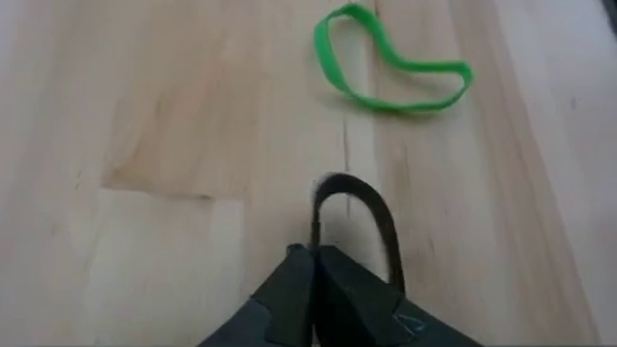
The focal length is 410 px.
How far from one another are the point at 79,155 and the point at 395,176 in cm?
10.3

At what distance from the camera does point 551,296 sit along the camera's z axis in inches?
5.68

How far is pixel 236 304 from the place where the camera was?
0.371 ft

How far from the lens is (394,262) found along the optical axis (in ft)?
0.434

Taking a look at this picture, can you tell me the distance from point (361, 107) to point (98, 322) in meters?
0.111

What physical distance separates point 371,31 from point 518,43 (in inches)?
2.93

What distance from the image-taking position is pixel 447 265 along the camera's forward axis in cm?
13.8

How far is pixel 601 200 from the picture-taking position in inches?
6.70

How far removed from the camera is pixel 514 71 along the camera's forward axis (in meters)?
0.188

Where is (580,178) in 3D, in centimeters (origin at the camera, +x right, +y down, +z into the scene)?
(10.9, 0.2, 17.2)

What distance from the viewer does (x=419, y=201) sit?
0.145 m

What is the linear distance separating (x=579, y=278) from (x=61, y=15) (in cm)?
20.3

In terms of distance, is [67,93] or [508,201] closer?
[67,93]

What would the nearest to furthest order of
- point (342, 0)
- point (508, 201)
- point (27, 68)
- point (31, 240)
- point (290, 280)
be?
point (290, 280) → point (31, 240) → point (27, 68) → point (508, 201) → point (342, 0)

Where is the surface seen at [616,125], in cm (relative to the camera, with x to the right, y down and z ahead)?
(13.6, -2.1, 19.2)

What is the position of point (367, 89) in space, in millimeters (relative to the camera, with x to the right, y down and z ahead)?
(22, -32, 160)

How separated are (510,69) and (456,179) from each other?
2.69 inches

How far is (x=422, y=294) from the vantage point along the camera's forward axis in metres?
0.131

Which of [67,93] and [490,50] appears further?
[490,50]

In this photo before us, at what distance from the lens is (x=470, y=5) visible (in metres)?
0.200

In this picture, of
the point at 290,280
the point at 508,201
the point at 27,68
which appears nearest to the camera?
the point at 290,280

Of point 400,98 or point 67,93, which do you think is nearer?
point 67,93

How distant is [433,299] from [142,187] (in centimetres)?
9.6
